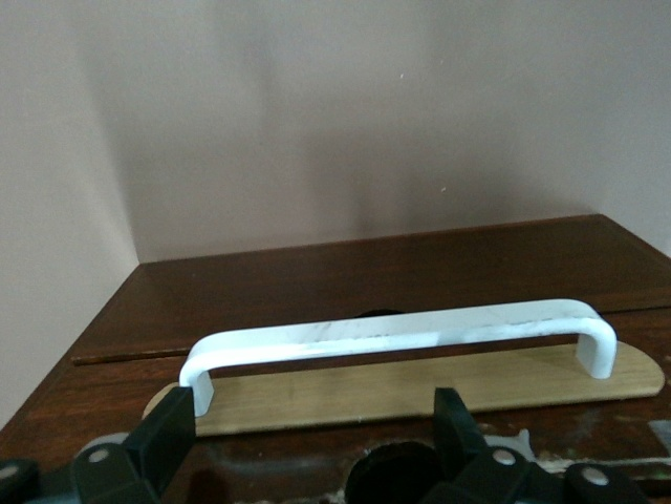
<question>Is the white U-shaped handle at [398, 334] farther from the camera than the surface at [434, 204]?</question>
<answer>nope</answer>
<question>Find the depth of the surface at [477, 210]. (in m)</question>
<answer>0.286 m</answer>
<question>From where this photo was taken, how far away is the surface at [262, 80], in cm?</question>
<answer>24.1 cm</answer>
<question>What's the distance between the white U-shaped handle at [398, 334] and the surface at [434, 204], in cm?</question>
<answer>15.6 cm</answer>
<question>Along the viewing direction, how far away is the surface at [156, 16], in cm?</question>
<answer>22.3 cm</answer>
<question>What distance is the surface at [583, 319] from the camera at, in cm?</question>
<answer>14.8 cm</answer>
